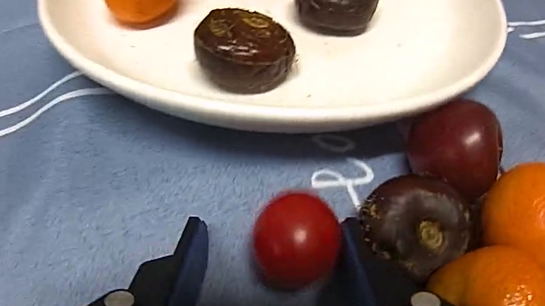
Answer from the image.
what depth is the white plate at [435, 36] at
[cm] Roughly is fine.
around 19 centimetres
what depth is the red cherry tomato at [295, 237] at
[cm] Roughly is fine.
around 10 centimetres
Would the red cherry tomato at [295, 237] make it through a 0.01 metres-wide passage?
nope
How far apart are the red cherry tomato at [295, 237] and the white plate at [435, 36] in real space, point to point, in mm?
around 148 millimetres
